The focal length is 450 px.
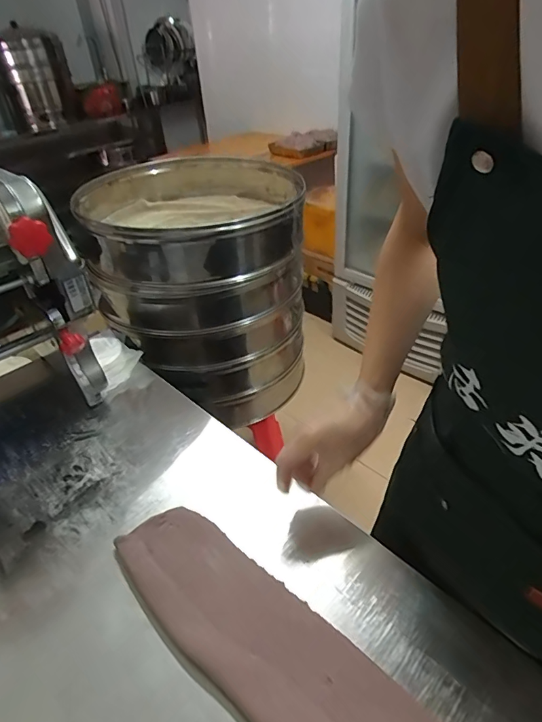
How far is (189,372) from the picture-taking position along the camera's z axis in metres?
1.008

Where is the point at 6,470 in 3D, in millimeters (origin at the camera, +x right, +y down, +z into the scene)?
(-386, 160, 652)

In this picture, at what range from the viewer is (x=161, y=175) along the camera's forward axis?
117.6 centimetres

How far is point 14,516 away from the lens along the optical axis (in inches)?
23.10

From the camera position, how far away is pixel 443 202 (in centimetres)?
25.9

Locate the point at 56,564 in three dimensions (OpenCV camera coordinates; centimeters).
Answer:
(-25.1, 23.7, 52.1)

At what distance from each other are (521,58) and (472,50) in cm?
2.6

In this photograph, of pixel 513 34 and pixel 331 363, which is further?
pixel 331 363

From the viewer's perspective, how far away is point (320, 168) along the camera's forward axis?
209.0 cm

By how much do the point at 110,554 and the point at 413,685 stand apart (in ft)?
1.142

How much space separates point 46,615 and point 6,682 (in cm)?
6.1

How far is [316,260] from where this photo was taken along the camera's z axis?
6.812 ft

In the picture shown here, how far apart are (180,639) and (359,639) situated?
0.577ft

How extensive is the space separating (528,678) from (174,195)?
1.223 m

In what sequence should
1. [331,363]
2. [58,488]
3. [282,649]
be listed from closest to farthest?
[282,649] → [58,488] → [331,363]

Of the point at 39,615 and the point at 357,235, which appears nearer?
the point at 39,615

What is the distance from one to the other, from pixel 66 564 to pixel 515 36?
605mm

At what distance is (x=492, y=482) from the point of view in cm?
37.2

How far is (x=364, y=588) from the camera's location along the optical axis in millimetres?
480

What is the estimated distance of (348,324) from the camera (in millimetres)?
2001

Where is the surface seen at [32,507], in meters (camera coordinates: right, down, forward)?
(-0.317, 0.195, 0.593)

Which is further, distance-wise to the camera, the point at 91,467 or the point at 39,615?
the point at 91,467

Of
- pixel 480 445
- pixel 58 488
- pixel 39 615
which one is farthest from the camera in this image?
pixel 58 488
